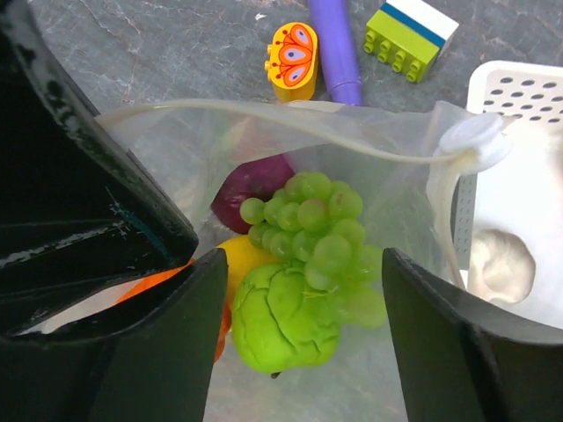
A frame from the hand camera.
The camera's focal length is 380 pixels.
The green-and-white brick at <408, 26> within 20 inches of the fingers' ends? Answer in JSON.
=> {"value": true}
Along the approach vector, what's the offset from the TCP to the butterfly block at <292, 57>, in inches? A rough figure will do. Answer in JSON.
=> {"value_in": 9}
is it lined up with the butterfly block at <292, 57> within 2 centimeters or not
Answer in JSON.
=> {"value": false}
